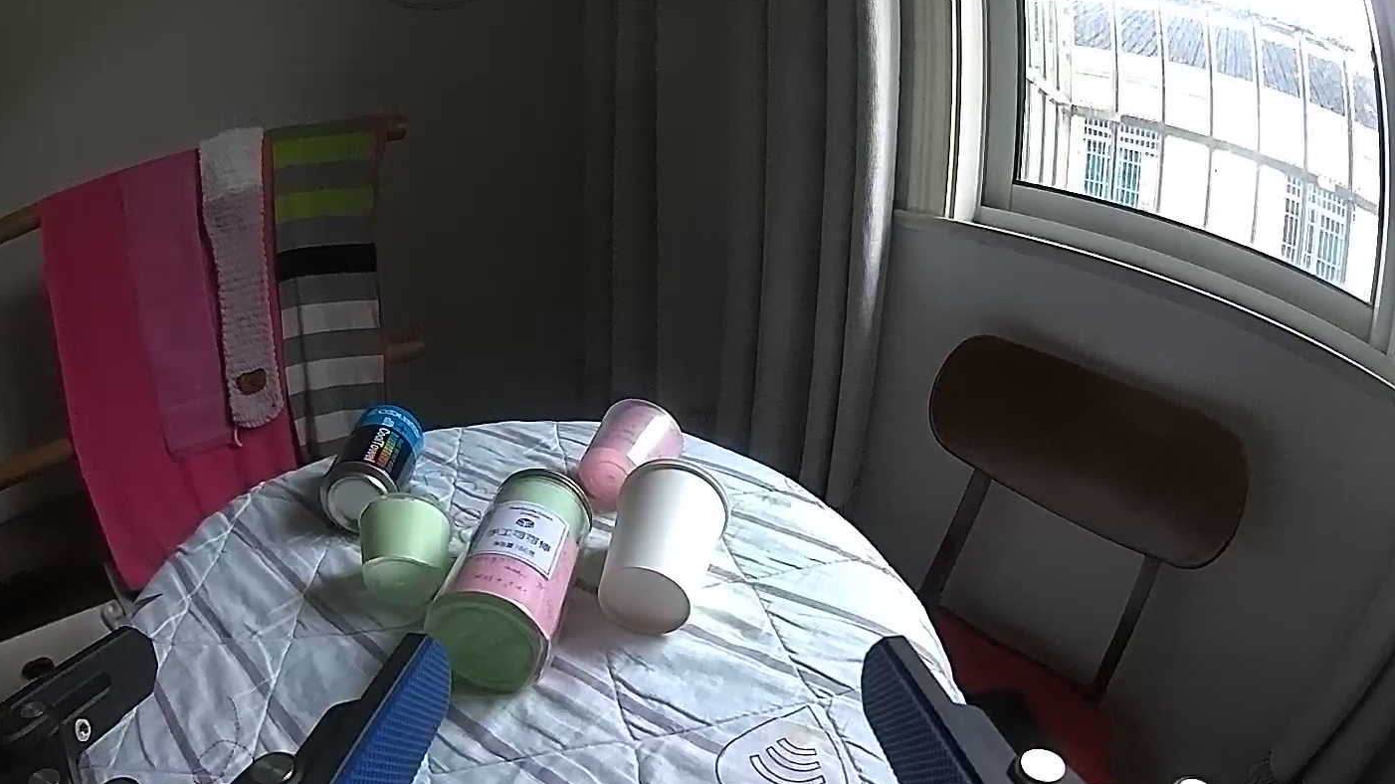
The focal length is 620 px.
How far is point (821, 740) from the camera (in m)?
0.271
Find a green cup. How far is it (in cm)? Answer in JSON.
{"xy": [401, 549], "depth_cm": 33.8}
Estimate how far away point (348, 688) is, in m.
0.288
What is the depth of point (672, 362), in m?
1.222
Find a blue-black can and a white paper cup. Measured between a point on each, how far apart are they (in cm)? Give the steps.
Blue-black can: at (369, 460), depth: about 41.0 cm
White paper cup: at (665, 543), depth: about 33.4 cm
Gap in the image plane: about 21.6 cm
Depth gap = 41.0 - 33.4 = 7.6 cm
Total distance = sqrt(gap in the image plane^2 + depth gap^2) = sqrt(21.6^2 + 7.6^2) = 22.9 cm
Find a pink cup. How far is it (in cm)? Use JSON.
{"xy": [630, 444], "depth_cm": 45.2}
